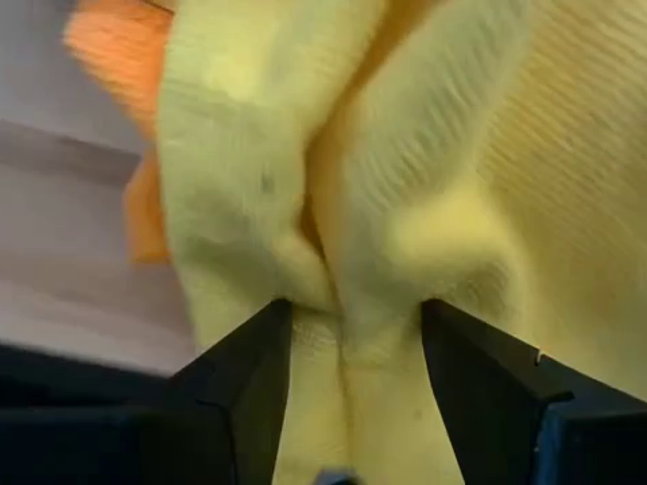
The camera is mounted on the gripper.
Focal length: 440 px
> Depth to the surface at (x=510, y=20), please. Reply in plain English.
The camera is separated from the surface at (x=510, y=20) by 8.3 cm.
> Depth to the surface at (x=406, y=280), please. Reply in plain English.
The camera is separated from the surface at (x=406, y=280) by 9.9 cm.
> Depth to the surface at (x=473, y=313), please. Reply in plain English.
The camera is separated from the surface at (x=473, y=313) by 11.0 cm.
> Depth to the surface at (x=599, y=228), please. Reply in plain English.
The camera is separated from the surface at (x=599, y=228) by 10.7 cm.
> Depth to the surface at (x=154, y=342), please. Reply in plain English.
The camera is separated from the surface at (x=154, y=342) by 17.8 cm.
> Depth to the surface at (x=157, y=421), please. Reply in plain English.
The camera is separated from the surface at (x=157, y=421) by 3.7 cm.
